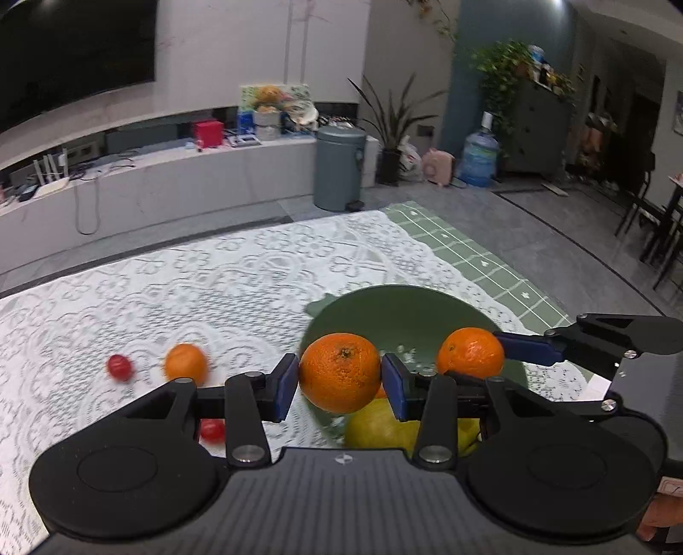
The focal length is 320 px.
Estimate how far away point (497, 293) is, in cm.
46.2
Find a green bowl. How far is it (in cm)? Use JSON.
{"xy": [406, 320], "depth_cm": 33.0}
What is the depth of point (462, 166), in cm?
220.7
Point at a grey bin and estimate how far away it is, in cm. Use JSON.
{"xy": [340, 155], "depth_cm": 140.7}
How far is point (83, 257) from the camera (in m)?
1.106
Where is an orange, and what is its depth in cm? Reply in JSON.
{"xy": [340, 378], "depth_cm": 14.2}
